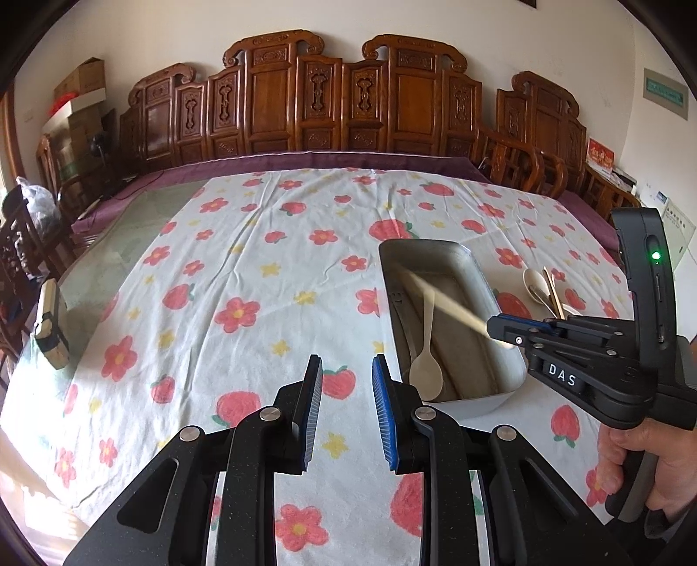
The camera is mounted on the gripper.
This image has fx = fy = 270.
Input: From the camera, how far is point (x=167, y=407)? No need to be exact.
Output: 21 centimetres or so.
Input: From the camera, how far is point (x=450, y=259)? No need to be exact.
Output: 34 centimetres or so.
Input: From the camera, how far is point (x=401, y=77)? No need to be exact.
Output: 94 centimetres or so.
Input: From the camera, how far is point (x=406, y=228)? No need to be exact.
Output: 44 centimetres or so.
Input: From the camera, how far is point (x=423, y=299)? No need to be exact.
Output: 32 centimetres or so.
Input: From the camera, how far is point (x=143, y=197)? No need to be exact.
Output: 60 centimetres or so.
